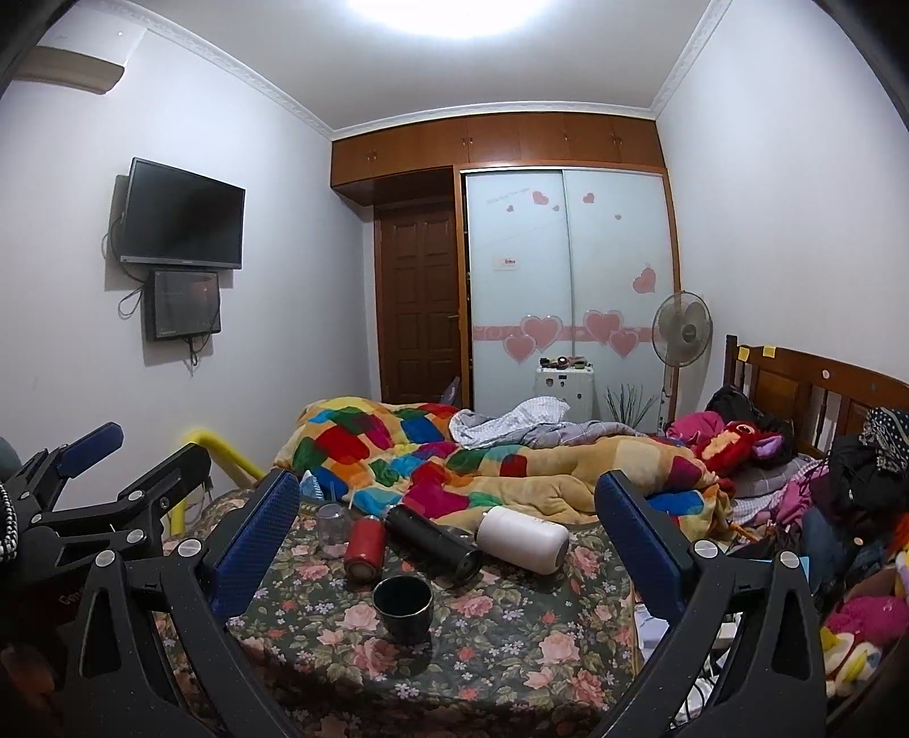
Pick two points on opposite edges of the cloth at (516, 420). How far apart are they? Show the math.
True size ≈ 43.6 cm
Edge pixels: (450, 432), (566, 412)
Size in the image = √((566 − 450)² + (432 − 412)²) = 118 px
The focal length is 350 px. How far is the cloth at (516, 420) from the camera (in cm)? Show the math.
Distance = focal length × true size ÷ size in the image = 350 × 43.6 ÷ 118 = 129.3 cm
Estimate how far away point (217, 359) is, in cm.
143.9
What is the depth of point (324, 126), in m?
2.073
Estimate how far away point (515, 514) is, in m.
0.505
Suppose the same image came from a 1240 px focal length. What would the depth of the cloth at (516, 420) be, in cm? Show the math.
Distance = focal length × true size ÷ size in the image = 1240 × 43.6 ÷ 118 = 458.2 cm
